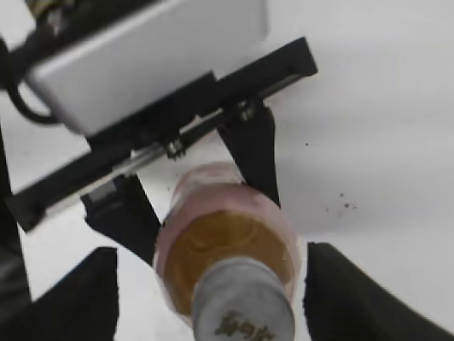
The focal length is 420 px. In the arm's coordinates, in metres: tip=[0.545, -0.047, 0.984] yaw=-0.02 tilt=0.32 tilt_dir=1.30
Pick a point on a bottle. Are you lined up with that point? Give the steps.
Bottle: at (229, 235)
Going straight down, the gripper lands at: (214, 277)
Offset right in the image ≈ 0.008 m
Offset up in the image ≈ 0.007 m
Image right, in the arm's axes = (cos(yaw), sin(yaw)) = (cos(-0.02), sin(-0.02)) = (1.000, -0.020)
Image up, in the arm's axes = (-sin(yaw), cos(yaw)) = (0.020, 1.000)
Move = offset right × image right + offset up × image up = 0.008 × (1.000, -0.020) + 0.007 × (0.020, 1.000) = (0.008, 0.007) m
Target = tip + move = (0.545, -0.047) + (0.008, 0.007) = (0.553, -0.040) m
Length of the move = √(0.008² + 0.007²) = 0.011 m
Lined up (within 0.02 m)? 0.011 < 0.02, so yes
